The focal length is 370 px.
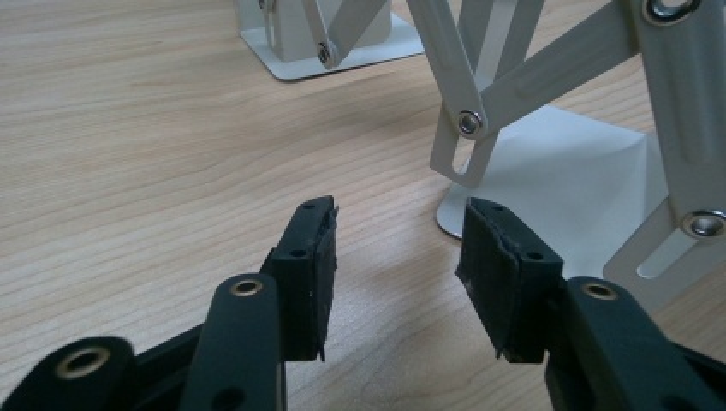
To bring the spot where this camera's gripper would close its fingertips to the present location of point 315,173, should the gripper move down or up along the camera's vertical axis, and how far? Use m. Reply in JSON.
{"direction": "up", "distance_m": 0.023}

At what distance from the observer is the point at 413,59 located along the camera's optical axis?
0.275 m

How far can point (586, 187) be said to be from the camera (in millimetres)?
187

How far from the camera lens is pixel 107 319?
0.127 m

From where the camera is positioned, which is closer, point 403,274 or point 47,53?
point 403,274

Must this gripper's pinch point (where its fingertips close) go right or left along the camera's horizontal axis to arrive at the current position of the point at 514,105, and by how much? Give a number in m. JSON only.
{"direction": "right", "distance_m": 0.037}

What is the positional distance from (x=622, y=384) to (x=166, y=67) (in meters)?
0.282

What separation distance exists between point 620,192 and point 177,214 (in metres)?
0.212

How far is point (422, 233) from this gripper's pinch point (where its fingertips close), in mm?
50

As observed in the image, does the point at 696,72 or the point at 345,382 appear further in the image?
the point at 345,382

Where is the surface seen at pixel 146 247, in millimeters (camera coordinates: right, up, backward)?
(-87, -17, -148)

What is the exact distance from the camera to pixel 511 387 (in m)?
0.119

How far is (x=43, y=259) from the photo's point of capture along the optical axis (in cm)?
14.2

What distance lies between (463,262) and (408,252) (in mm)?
52

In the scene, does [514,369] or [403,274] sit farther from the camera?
[403,274]

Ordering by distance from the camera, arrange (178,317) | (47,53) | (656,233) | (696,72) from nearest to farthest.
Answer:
1. (696,72)
2. (656,233)
3. (178,317)
4. (47,53)

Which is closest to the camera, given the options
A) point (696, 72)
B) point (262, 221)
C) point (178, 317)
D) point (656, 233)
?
point (696, 72)

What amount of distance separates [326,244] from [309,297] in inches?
0.59

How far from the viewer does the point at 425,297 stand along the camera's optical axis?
0.140 m

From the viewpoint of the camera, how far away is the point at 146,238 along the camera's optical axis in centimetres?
15.1

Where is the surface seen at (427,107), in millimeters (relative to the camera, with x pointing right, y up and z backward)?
(39, 61, -230)

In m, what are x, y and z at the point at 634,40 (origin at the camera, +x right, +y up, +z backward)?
(0.067, 0.041, -0.091)

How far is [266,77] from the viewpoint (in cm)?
24.4

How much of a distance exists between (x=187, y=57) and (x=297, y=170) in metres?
0.143

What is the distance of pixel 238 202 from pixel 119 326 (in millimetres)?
65

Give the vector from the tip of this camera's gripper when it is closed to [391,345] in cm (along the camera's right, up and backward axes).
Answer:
(0.0, -4.0, -1.3)

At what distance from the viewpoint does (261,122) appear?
0.689 ft
